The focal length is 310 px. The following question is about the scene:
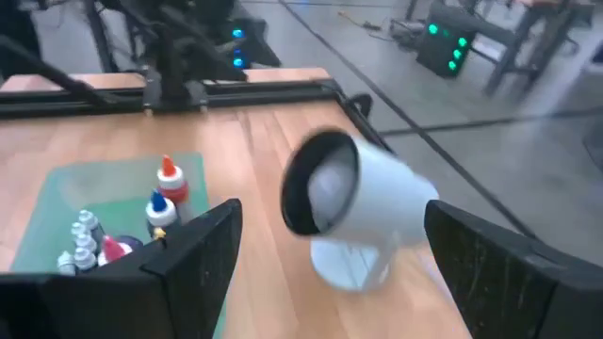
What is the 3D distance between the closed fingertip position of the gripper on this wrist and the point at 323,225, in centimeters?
17.9

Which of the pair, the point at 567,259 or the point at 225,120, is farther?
the point at 225,120

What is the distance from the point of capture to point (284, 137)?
0.59m

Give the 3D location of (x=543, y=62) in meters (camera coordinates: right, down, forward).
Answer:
(2.662, -1.175, 3.315)

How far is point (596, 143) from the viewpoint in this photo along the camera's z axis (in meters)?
2.59

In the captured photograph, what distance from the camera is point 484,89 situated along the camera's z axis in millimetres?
3218

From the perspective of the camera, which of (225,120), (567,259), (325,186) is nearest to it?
(567,259)

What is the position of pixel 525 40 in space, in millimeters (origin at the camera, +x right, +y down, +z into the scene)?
(2240, -1283, 3010)

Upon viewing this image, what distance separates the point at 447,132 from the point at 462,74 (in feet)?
4.68

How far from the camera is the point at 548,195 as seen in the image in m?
1.98

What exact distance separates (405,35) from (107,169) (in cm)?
464.0

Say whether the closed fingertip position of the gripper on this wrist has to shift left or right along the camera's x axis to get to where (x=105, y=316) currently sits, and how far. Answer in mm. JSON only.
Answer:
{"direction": "left", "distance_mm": 40}

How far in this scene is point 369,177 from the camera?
250mm

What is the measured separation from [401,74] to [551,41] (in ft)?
5.19

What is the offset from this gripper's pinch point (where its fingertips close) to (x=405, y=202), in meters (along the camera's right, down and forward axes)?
(0.086, 0.012, 0.171)

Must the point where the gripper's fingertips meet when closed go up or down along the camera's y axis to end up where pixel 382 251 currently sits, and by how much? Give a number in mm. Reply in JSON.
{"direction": "down", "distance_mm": 64}

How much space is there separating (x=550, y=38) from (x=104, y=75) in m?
4.10

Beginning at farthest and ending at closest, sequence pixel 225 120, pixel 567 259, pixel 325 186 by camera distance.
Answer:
pixel 225 120, pixel 325 186, pixel 567 259

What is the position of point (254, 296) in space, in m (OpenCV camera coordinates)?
(-0.052, 0.145, 0.352)

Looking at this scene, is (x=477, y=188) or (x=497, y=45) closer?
(x=477, y=188)

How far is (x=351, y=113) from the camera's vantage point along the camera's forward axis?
0.67 meters

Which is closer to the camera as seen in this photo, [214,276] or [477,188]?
[214,276]

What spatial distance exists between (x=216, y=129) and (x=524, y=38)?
358.5cm

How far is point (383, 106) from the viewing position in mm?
2705

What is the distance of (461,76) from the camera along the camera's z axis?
3424 mm

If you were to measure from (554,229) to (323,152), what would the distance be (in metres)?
2.06

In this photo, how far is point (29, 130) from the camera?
1.659 feet
